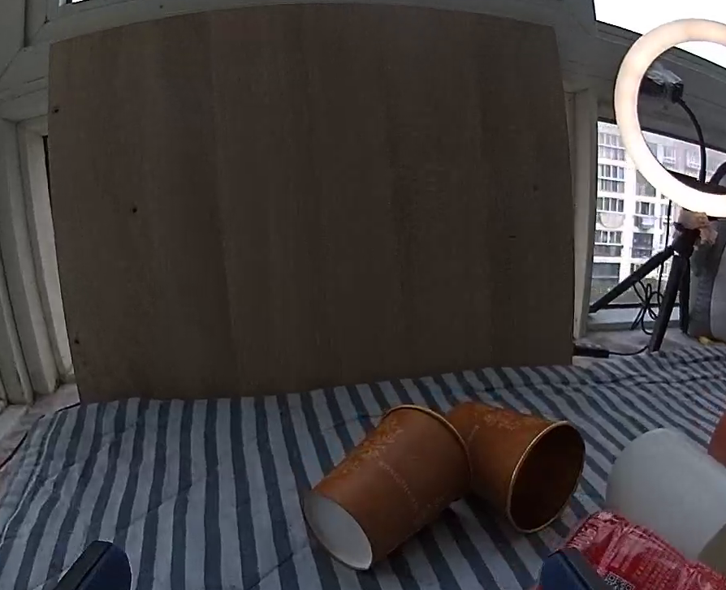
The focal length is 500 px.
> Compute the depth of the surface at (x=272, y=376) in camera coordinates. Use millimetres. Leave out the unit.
492
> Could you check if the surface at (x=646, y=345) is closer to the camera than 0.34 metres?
nope
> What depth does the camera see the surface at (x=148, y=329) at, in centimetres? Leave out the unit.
46.4
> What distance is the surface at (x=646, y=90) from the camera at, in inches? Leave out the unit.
21.2
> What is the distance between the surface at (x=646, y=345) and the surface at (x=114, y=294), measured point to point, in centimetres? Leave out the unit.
66.5
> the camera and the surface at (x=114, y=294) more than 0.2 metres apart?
yep
